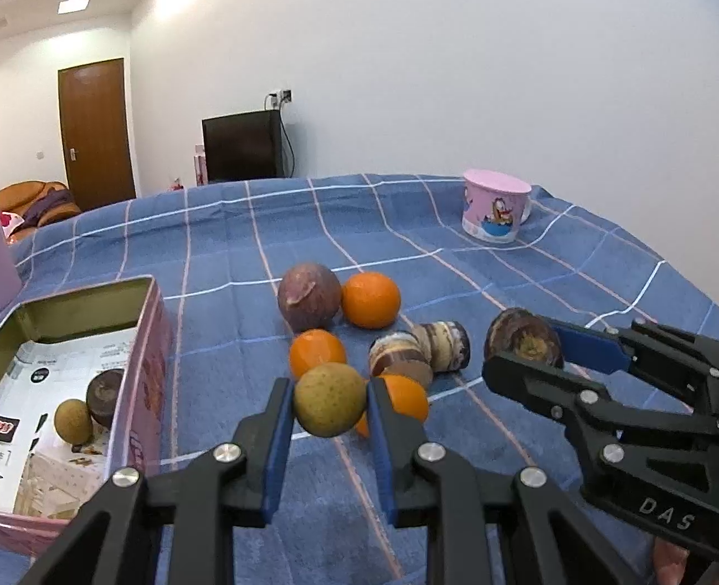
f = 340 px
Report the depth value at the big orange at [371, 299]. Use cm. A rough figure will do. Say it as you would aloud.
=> Twenty-four centimetres
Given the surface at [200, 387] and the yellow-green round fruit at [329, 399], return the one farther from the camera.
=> The surface at [200, 387]
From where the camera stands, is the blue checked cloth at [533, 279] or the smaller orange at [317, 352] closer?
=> The smaller orange
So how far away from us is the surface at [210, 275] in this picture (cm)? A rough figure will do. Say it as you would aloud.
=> Thirty-two centimetres
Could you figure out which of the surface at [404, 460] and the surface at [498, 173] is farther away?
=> The surface at [498, 173]
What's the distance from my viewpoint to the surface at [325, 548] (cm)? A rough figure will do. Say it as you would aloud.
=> Eleven centimetres
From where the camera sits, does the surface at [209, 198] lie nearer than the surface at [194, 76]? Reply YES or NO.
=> YES
